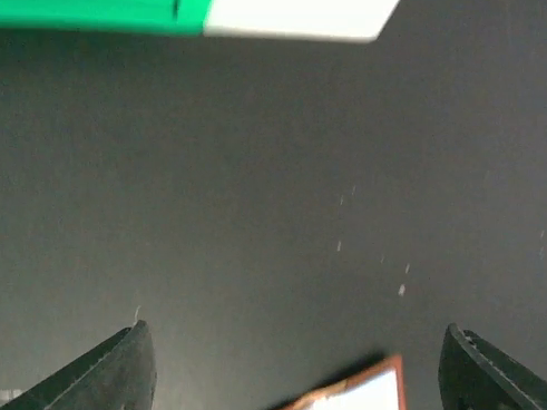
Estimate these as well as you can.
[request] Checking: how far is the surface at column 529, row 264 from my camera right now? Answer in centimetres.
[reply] It's roughly 46.5 cm from the lens.
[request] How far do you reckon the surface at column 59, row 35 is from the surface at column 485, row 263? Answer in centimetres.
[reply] The distance is about 39.2 cm.
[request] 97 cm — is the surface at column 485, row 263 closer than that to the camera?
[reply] Yes.
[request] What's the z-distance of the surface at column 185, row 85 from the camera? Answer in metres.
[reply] It's roughly 0.238 m from the lens.
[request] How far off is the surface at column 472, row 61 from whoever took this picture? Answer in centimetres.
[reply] The camera is 38.6 cm from the surface at column 472, row 61.
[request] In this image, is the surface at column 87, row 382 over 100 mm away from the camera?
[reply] No.
